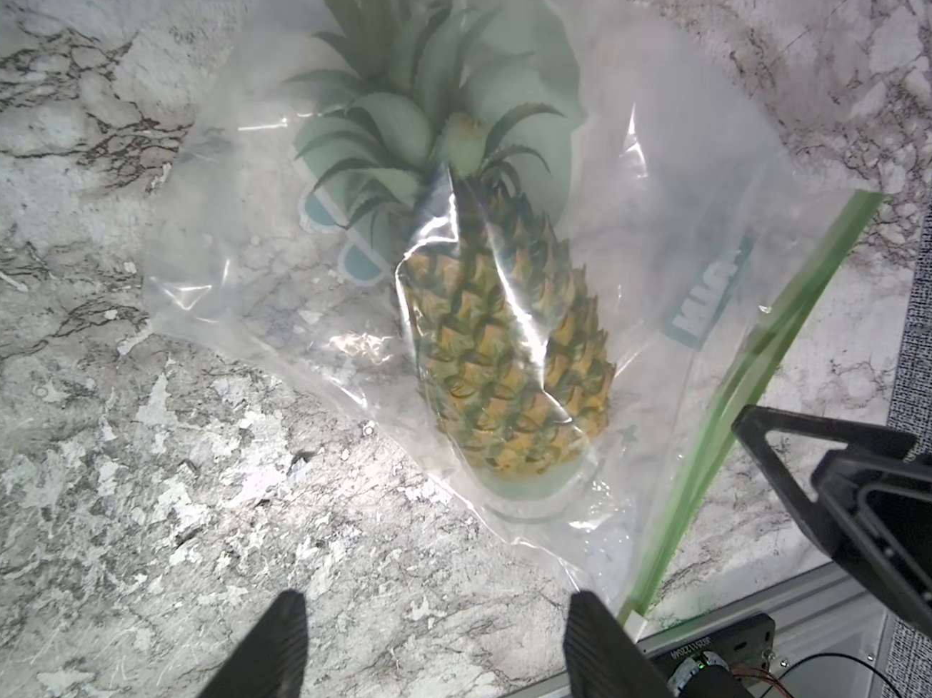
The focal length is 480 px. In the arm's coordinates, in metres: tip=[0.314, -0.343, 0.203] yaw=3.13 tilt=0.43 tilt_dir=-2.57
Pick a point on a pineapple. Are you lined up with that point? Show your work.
Pineapple: at (496, 407)
Spot straight below the gripper: (304, 357)
Gap right in the image ≈ 0.079 m
Gap up in the image ≈ -0.011 m
Image right, in the arm's axes = (cos(yaw), sin(yaw)) = (cos(3.13), sin(3.13)) = (-1.000, 0.012)
Image up, in the arm's axes = (-sin(yaw), cos(yaw)) = (-0.012, -1.000)
Move = gap right * image right + gap up * image up = 0.079 * (-1.000, 0.012) + (-0.011) * (-0.012, -1.000) = (-0.079, 0.012) m
Target = tip + move = (0.314, -0.343) + (-0.079, 0.012) = (0.235, -0.331) m
Length of the move = sqrt((-0.079)^2 + 0.012^2) = 0.080 m
Lined up (within 0.02 m)? 0.080 >= 0.02, so no
